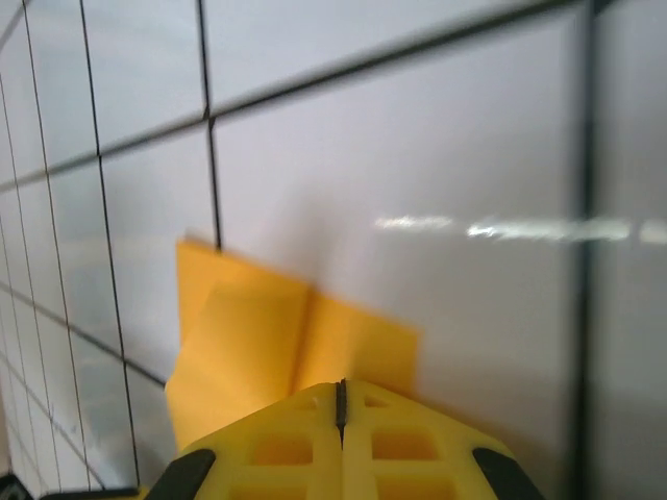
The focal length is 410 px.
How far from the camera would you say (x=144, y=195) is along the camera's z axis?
162mm

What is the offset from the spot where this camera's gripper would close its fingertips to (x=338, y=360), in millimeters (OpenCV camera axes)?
(-1, -9, 4)

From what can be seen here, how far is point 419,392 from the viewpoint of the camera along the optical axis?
0.08 meters

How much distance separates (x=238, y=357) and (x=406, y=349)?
5.6 centimetres

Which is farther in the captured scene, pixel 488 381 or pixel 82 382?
pixel 82 382

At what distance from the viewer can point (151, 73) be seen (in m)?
0.15

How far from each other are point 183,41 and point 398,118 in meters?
0.09

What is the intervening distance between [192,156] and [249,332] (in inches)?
2.40

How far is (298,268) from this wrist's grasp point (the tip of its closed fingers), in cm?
3.5

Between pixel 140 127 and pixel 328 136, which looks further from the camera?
pixel 140 127

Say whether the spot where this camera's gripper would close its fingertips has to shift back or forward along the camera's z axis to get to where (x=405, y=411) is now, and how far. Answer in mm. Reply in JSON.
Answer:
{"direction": "back", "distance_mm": 18}

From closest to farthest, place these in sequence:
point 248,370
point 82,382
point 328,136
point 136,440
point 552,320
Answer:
point 552,320, point 328,136, point 248,370, point 136,440, point 82,382

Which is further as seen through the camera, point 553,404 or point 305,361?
point 305,361

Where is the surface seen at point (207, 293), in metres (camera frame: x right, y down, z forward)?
(-0.041, 0.013, 0.134)

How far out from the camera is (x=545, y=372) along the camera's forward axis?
6.6 cm

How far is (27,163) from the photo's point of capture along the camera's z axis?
0.29 meters

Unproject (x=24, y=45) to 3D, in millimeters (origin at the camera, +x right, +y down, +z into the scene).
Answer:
(-195, -132, 257)

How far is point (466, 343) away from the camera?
75 mm

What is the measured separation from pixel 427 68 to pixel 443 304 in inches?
1.70

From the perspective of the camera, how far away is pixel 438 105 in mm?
73

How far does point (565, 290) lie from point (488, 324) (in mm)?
14

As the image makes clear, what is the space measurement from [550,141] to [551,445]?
49 mm

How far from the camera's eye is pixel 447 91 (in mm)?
72

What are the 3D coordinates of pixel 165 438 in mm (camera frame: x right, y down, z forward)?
(-74, 81, 180)

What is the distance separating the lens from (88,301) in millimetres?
234

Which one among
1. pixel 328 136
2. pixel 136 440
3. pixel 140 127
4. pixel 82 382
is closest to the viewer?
pixel 328 136

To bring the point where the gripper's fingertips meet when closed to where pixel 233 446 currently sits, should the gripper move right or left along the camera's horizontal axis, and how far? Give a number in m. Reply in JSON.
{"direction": "left", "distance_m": 0.018}
